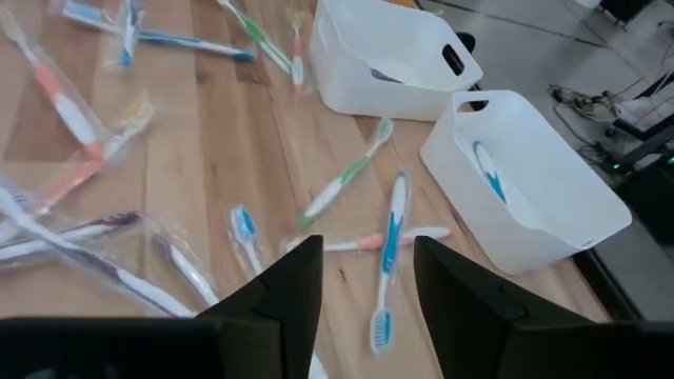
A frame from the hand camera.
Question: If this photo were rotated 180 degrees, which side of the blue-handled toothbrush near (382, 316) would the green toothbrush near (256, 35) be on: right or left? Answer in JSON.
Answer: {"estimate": "right"}

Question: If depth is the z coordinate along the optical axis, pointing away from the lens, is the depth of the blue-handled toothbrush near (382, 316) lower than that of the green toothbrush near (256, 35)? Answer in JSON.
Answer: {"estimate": "yes"}

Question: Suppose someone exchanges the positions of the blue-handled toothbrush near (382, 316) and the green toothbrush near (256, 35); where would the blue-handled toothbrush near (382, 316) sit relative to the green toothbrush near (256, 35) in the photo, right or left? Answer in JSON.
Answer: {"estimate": "left"}

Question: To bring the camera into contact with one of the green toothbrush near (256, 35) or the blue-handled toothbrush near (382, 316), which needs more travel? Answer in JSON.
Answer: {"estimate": "the green toothbrush"}

